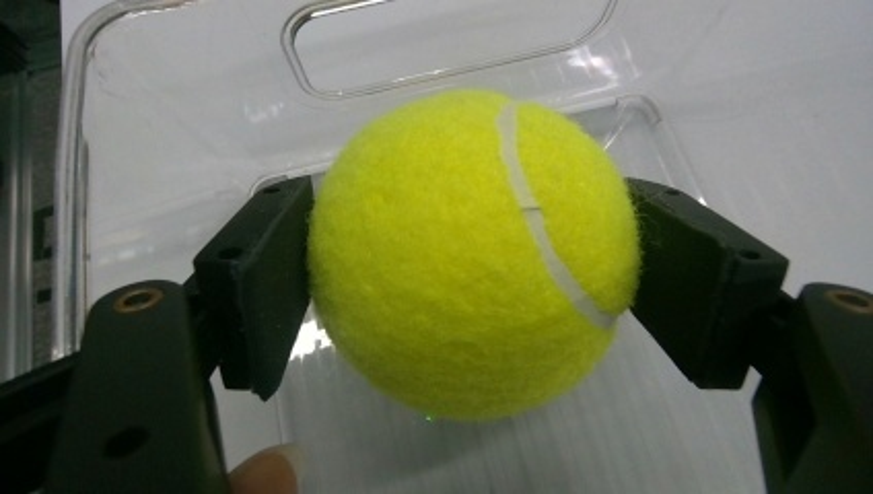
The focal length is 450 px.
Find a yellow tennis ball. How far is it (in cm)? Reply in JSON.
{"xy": [472, 252], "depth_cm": 6.2}
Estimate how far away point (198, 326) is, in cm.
7.2
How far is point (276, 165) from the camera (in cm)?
16.0
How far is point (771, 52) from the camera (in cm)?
17.2
